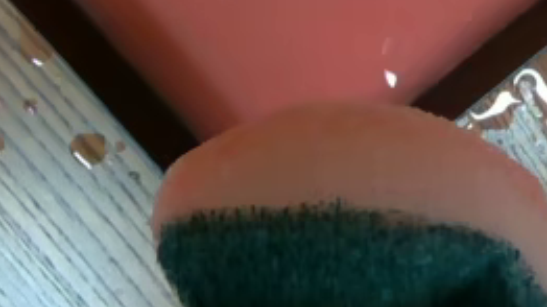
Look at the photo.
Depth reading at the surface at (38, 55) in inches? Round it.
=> 10 in.
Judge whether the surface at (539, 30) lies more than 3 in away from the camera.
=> Yes.
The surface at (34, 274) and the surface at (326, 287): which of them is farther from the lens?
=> The surface at (34, 274).
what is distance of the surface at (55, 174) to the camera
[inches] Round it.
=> 10 in.
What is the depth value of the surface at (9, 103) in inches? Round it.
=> 10 in.
